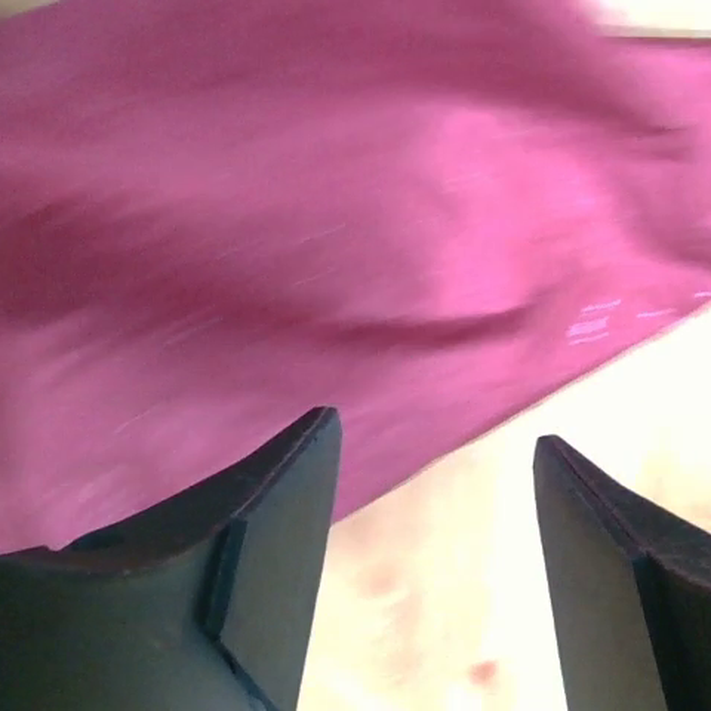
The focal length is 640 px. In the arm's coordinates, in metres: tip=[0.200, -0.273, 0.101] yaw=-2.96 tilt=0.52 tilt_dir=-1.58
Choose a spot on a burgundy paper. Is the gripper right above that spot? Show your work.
Burgundy paper: at (231, 214)
Spot straight below the gripper: (408, 322)
Gap right in the picture ~ -0.060 m
Gap up in the picture ~ 0.039 m
Picture right, in the arm's axes = (cos(yaw), sin(yaw)) = (cos(-2.96), sin(-2.96)) = (-0.984, -0.181)
Picture up, in the arm's axes = (-sin(yaw), cos(yaw)) = (0.181, -0.984)
Move = gap right * picture right + gap up * picture up = -0.060 * (-0.984, -0.181) + 0.039 * (0.181, -0.984) = (0.066, -0.028) m
New position = tip + move = (0.200, -0.273) + (0.066, -0.028) = (0.266, -0.301) m
Length of the move = sqrt(0.066**2 + (-0.028)**2) = 0.072 m
Lined up (within 0.02 m)? 0.072 >= 0.02, so no
